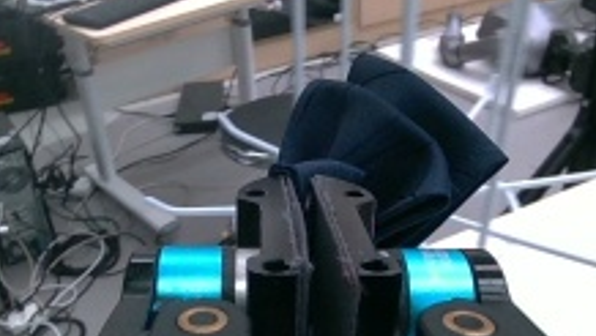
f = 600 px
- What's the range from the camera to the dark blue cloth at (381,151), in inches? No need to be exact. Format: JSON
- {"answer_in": 6}
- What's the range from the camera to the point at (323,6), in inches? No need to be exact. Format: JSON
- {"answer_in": 115}
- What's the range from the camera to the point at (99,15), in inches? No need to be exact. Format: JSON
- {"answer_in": 53}
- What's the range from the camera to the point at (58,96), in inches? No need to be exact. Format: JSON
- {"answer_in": 103}
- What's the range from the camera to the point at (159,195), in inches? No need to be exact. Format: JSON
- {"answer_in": 76}
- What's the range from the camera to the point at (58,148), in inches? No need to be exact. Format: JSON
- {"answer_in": 87}
